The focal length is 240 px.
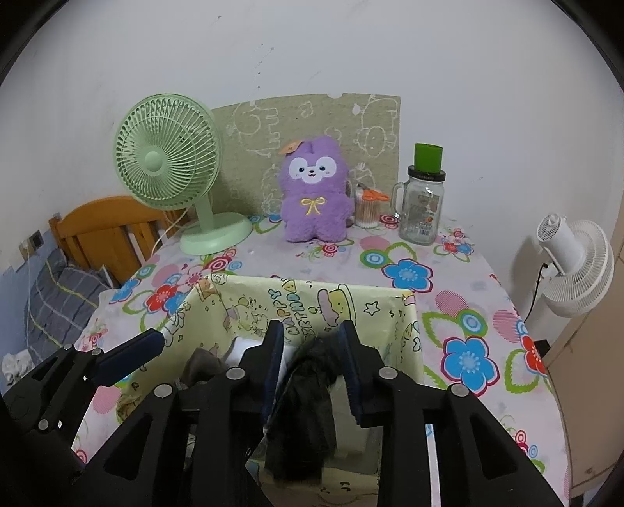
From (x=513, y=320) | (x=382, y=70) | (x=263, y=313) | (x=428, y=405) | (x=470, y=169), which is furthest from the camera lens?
(x=470, y=169)

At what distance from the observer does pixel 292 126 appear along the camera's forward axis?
1.501ft

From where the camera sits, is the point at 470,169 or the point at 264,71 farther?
the point at 470,169

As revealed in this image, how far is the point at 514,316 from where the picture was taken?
25.4cm

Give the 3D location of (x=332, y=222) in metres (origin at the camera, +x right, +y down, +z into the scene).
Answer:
(0.039, -0.081, 0.429)

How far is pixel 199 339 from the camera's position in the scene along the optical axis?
20.1 centimetres

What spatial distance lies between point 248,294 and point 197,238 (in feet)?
1.035

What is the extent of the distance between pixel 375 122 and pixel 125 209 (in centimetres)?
74.5

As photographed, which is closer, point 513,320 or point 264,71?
point 513,320

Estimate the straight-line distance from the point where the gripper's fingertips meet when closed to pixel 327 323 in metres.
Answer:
0.088

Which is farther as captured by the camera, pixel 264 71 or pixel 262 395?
pixel 264 71

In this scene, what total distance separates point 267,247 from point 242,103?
336mm

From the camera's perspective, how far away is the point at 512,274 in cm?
58.4

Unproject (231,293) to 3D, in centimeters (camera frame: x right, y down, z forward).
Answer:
(-7.7, 2.6, 22.5)

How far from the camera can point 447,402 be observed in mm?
61

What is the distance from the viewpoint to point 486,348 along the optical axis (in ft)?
0.739

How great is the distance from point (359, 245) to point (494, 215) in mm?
421

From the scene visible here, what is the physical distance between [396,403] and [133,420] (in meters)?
0.082

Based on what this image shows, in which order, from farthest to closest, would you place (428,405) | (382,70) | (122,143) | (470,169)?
(470,169) → (382,70) → (122,143) → (428,405)

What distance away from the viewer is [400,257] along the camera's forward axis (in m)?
0.396

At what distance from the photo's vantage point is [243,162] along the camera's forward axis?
0.514 meters

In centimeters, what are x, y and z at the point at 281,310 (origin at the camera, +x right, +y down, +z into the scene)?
(-2.7, 4.0, 21.8)

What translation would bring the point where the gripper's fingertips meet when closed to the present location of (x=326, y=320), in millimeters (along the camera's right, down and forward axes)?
(13, 12, 85)

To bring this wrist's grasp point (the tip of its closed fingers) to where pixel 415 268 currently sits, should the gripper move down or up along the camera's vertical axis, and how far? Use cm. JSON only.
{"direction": "up", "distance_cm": 3.4}

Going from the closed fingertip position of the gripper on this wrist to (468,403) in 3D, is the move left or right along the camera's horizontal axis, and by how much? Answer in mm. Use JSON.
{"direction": "right", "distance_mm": 50}

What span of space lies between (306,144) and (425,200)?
10.28 inches

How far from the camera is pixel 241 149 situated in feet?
1.630
